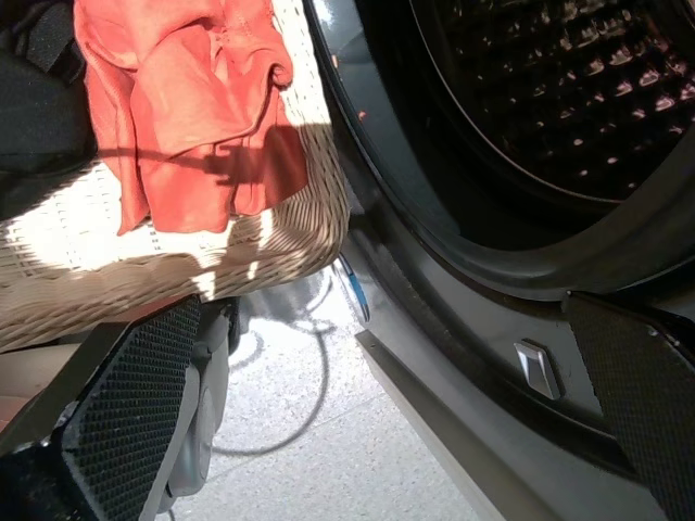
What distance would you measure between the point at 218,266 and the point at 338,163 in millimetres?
92

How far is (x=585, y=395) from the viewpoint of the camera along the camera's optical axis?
17.0 centimetres

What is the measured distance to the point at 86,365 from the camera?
6.8cm

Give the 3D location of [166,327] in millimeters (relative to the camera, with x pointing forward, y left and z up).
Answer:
(88, 37, -14)

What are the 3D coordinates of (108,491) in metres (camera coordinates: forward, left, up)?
(0.066, 0.037, -0.036)

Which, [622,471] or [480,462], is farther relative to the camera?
[480,462]

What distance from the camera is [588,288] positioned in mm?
142

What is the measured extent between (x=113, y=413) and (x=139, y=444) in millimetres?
11

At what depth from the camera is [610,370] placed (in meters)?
0.089

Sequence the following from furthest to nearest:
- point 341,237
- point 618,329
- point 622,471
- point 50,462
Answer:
point 341,237, point 622,471, point 618,329, point 50,462

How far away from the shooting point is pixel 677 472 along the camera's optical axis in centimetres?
7.3

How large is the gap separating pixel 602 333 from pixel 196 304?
93 mm

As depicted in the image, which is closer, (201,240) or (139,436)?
(139,436)

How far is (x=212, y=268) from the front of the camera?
24.4 cm

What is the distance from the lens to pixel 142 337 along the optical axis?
7.9 cm

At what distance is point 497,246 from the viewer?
20.0 centimetres

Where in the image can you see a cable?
(325, 375)
